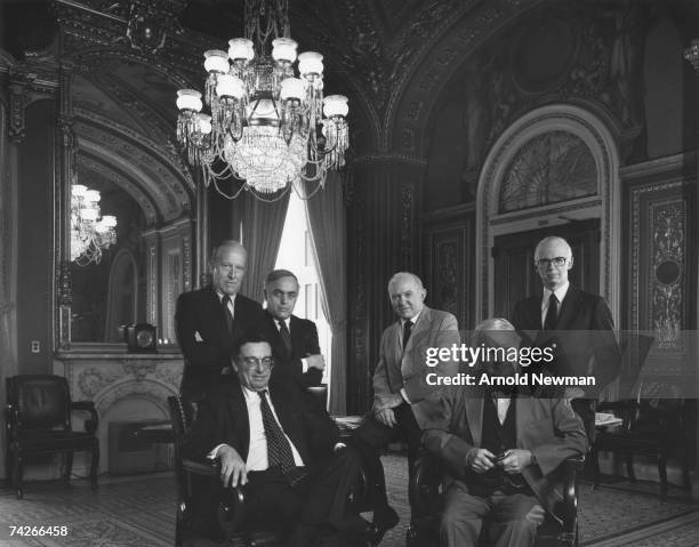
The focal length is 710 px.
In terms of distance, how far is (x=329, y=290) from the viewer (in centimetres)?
879

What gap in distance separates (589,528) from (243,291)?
4733 mm

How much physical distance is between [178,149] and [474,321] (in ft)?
13.4

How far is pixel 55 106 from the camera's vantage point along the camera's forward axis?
6.66 metres

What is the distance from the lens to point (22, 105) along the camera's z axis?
21.1 feet

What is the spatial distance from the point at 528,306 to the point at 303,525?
195cm

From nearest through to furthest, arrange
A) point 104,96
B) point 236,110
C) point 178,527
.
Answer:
point 178,527
point 236,110
point 104,96

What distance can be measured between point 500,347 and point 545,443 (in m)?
0.47

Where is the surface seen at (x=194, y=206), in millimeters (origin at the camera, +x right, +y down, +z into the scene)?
(-1788, -779, 8156)

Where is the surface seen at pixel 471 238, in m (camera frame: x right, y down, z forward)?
(1.45, -0.42, 8.44)

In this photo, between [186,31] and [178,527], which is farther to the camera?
[186,31]

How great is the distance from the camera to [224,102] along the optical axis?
17.6ft

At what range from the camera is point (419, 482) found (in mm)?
3184

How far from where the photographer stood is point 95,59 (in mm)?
7086

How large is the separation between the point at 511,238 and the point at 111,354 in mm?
4459

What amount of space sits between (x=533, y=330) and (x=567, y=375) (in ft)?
2.09

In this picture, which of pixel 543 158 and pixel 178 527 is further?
pixel 543 158

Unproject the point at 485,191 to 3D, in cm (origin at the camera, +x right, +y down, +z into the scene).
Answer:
(160, -96, 827)

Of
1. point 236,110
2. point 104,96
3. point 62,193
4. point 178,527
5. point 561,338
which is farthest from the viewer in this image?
point 104,96

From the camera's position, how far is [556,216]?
748 cm

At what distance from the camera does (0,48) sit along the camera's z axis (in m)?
6.18

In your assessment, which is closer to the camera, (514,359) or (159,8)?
(514,359)

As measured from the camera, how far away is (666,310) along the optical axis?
647 centimetres
